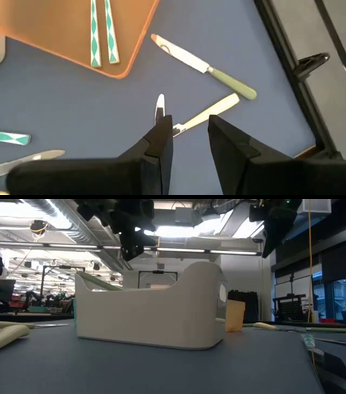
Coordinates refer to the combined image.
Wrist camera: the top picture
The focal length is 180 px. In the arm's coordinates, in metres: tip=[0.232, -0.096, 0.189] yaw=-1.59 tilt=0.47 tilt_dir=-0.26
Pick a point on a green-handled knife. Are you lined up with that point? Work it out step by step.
Green-handled knife: at (202, 66)
Where the gripper would land: (164, 118)
Error right in the image ≈ 0.068 m
Error up in the image ≈ 0.092 m
Image right, in the arm's axes = (cos(yaw), sin(yaw)) = (cos(-1.59), sin(-1.59)) = (-0.019, -1.000)
Image up, in the arm's axes = (-sin(yaw), cos(yaw)) = (1.000, -0.019)
Move = error right × image right + error up × image up = 0.068 × (-0.019, -1.000) + 0.092 × (1.000, -0.019) = (0.091, -0.070) m
New position = tip + move = (0.232, -0.096) + (0.091, -0.070) = (0.323, -0.166) m
Distance to move = √(0.091² + (-0.070)²) = 0.115 m
Lined up (within 0.02 m)? 0.115 ≥ 0.02, so no
